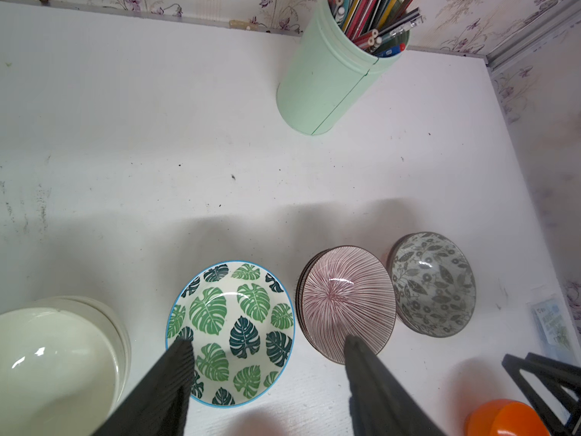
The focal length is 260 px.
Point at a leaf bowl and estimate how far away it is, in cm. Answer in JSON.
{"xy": [222, 307], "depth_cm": 28.5}
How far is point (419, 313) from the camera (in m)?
0.338
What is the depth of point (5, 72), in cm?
29.9
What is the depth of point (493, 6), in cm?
49.2
